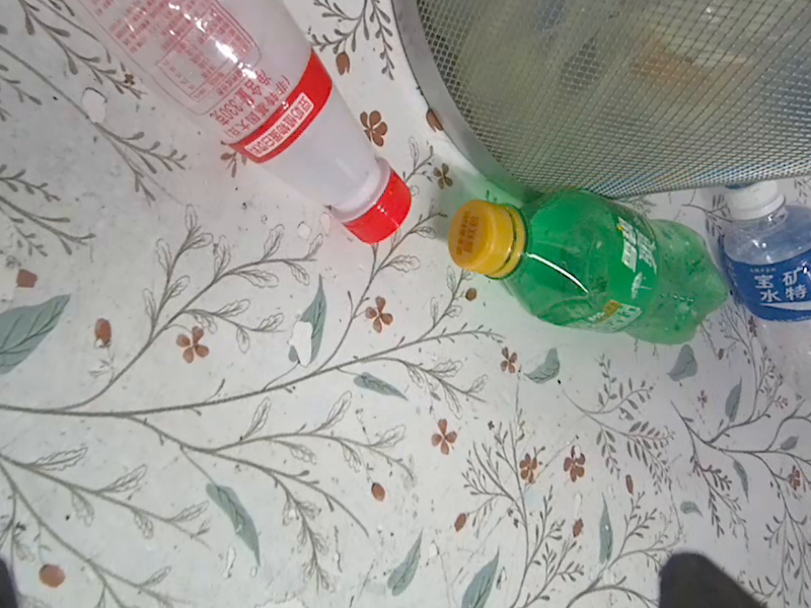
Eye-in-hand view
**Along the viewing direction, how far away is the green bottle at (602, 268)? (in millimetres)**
In this image, the depth of the green bottle at (602, 268) is roughly 303 mm.

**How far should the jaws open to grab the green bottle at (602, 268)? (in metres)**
Width-wise, the green bottle at (602, 268) comes in at 0.058 m.

